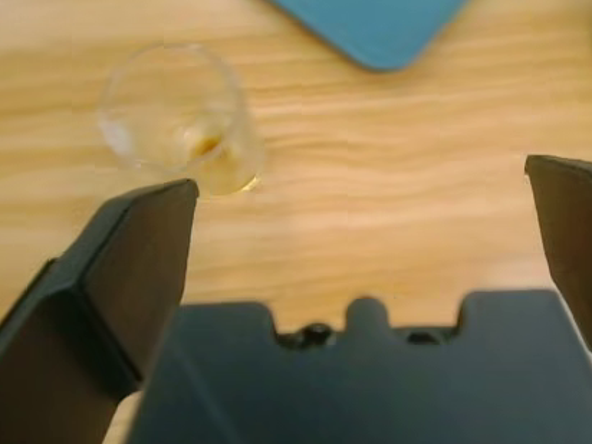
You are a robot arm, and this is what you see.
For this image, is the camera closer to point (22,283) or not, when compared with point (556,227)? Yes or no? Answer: no
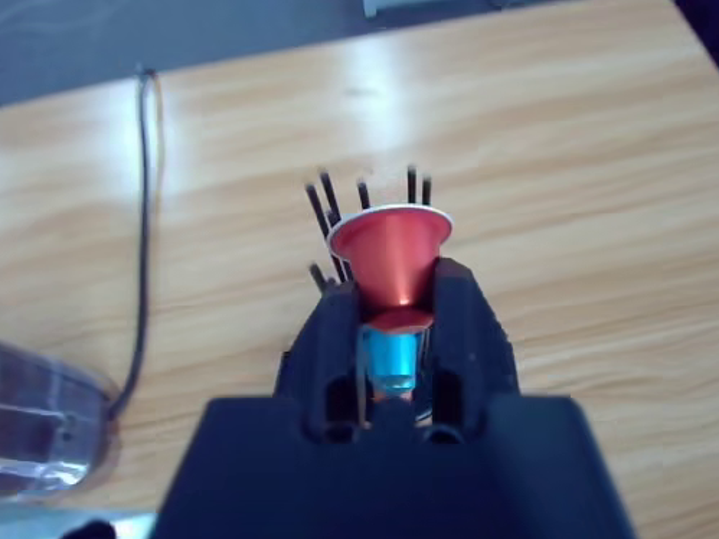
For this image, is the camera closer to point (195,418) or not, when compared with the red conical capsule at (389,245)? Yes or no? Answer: no
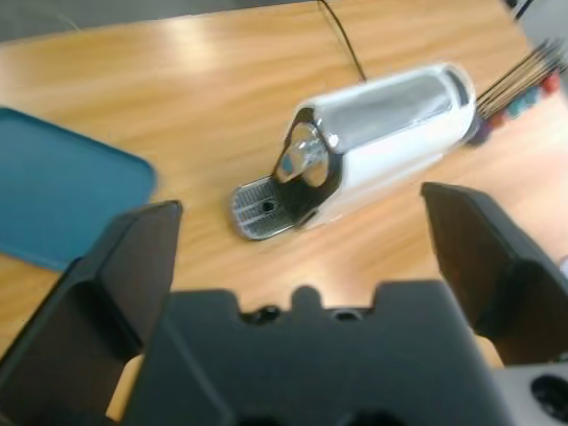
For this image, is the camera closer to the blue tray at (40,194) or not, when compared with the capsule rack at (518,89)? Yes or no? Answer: yes
